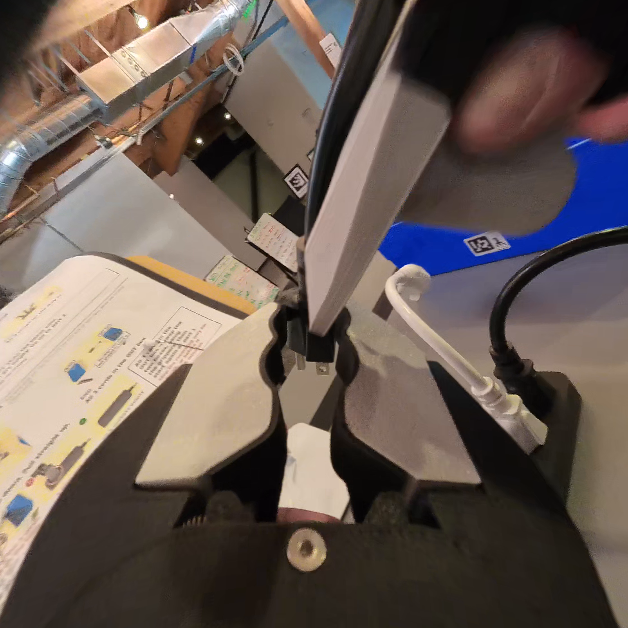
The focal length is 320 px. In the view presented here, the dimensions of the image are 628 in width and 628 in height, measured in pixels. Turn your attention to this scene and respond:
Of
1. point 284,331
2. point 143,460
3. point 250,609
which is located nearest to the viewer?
point 250,609

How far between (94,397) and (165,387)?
27.0 cm

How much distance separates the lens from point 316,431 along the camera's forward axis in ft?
1.310

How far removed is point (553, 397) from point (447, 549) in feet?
0.700

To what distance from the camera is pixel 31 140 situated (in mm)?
2426

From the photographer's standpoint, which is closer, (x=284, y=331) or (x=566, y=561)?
(x=566, y=561)

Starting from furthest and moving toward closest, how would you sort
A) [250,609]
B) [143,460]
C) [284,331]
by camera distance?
[284,331] → [143,460] → [250,609]

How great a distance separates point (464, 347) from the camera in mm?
328

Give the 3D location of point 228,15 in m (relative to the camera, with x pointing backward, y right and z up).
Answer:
(-3.488, -0.907, 3.098)

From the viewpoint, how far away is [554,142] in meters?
0.079

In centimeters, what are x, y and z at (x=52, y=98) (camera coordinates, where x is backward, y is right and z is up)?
(-337.0, -272.7, 220.5)

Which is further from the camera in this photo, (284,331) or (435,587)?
(284,331)

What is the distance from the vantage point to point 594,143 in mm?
242

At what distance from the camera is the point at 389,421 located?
7.3 cm

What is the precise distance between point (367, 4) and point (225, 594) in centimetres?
11.1

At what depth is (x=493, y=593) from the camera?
0.140ft

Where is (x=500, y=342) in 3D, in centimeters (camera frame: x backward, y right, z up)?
(-19.8, 11.6, -1.9)

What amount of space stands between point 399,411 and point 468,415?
0.054 feet

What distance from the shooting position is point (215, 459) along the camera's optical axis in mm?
64

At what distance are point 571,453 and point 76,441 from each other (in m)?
0.378

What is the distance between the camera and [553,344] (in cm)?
26.4

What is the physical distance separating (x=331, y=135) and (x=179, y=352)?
0.272 meters
